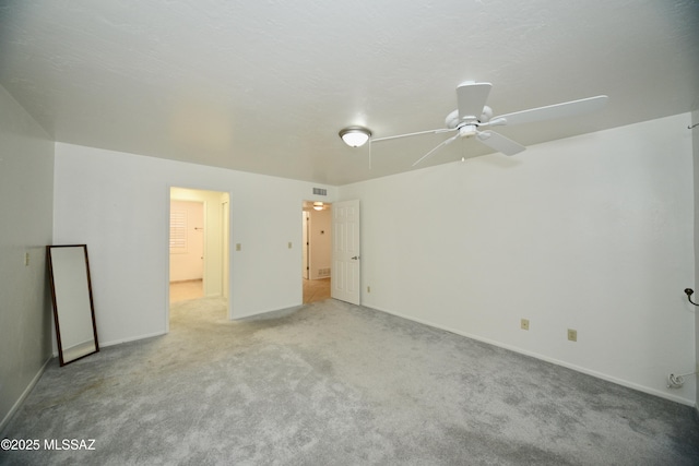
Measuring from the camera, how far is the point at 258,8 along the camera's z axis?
1.13 m

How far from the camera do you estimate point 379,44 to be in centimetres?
134

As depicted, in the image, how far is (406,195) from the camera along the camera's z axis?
162 inches

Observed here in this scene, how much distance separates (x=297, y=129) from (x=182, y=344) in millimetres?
2941

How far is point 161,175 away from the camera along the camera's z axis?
3420 millimetres

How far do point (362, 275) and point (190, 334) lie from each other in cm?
287

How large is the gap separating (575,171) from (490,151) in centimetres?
85

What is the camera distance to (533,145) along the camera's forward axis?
2842 millimetres

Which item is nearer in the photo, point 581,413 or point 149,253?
point 581,413

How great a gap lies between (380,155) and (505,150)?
1449 millimetres

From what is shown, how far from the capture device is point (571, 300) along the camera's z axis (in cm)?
262

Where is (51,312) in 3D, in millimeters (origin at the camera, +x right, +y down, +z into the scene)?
(-3203, 858, 2691)

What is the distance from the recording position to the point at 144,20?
1.20 m

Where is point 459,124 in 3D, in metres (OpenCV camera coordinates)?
(0.75, -0.74, 1.71)

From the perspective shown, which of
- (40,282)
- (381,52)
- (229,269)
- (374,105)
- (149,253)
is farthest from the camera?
(229,269)

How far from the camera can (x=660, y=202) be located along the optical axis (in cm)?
220

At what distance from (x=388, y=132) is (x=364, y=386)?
2413 mm

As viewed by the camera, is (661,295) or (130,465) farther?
(661,295)

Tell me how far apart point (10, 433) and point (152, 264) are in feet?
6.40

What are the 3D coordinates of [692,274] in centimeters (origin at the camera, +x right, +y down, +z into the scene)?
(287, 35, 209)

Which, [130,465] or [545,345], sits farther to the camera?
[545,345]

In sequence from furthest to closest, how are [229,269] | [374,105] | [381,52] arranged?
1. [229,269]
2. [374,105]
3. [381,52]

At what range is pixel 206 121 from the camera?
2.27 m
